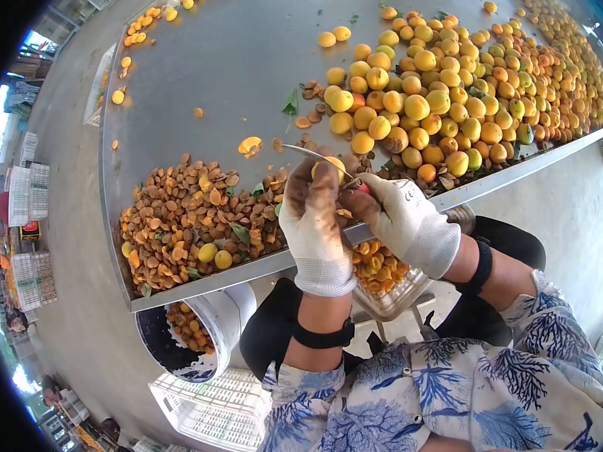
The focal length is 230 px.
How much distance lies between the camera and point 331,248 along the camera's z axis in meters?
0.209

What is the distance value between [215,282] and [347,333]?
22.7 cm

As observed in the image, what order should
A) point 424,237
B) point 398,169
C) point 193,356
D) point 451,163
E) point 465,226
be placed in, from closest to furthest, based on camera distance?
point 424,237 < point 451,163 < point 398,169 < point 465,226 < point 193,356

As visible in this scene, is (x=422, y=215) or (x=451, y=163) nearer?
(x=422, y=215)

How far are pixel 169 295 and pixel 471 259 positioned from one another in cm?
48.6

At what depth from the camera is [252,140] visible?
379mm

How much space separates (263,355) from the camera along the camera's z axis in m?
0.289

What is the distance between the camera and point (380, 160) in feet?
1.185

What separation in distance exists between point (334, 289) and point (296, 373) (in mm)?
130

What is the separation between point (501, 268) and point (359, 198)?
0.193m

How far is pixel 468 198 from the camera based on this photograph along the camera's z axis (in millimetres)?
292

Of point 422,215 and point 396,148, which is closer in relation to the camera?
point 422,215

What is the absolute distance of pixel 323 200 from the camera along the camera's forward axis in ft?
0.689

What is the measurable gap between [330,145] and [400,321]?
2.362 feet

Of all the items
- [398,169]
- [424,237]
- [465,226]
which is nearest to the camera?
[424,237]

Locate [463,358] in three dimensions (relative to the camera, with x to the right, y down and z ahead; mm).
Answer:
(205, 177, 210)

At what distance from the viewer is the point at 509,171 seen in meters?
0.271

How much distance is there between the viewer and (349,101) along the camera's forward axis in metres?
0.320

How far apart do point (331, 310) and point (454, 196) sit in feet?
0.821

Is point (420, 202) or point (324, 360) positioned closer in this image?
point (420, 202)

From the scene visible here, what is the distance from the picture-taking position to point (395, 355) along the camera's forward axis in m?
0.283

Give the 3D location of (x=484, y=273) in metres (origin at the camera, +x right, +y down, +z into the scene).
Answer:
(0.205, 0.056, 0.198)

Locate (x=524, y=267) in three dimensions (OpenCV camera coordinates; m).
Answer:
(0.281, 0.057, 0.187)
